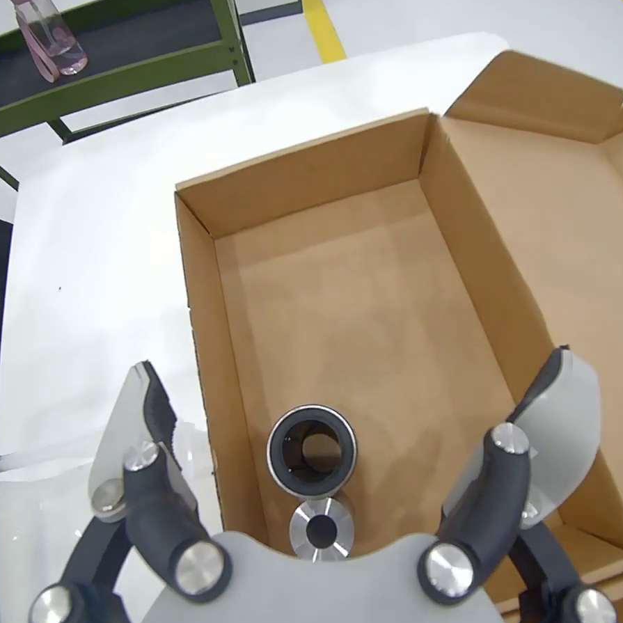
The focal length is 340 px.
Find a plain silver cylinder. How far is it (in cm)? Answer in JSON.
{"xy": [330, 513], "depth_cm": 19.2}
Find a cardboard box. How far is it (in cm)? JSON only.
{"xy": [395, 273], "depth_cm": 27.9}
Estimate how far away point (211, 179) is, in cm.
24.7
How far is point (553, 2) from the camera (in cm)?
118.1
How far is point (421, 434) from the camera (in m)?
0.241
